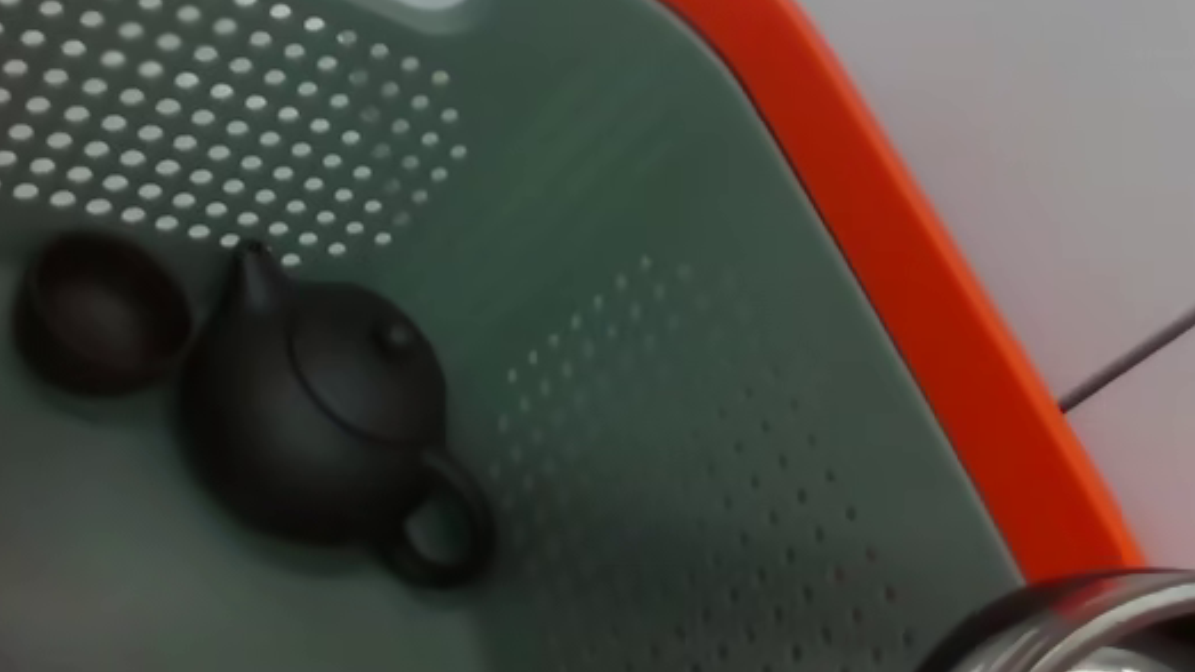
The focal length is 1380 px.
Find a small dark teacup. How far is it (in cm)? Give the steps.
Pixel: (106, 307)
Endpoints: (30, 266), (171, 371)
Span in pixels = √((171 − 30)² + (371 − 266)²) = 176 px
Real span ≈ 4.6 cm
Distance from the camera = focal length × real span ÷ span in pixels = 1380 × 4.6 ÷ 176 = 36.1 cm
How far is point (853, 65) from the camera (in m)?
0.372
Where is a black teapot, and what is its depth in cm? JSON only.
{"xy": [321, 410], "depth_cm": 36.3}
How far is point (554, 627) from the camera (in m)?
0.382
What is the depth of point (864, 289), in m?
0.320
